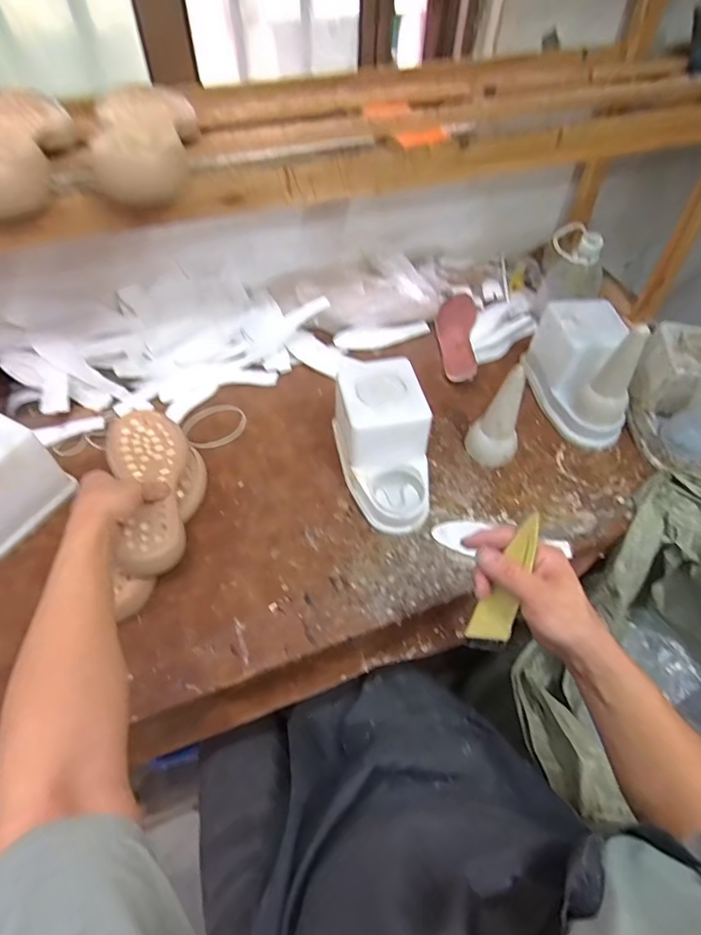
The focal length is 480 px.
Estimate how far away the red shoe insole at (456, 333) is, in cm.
81.5
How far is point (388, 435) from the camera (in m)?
0.561
